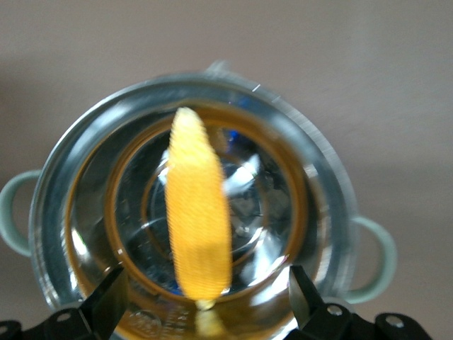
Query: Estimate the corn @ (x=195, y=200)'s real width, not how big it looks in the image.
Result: 5 cm
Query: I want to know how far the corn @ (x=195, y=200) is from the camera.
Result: 20 cm
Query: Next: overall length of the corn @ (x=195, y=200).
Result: 16 cm
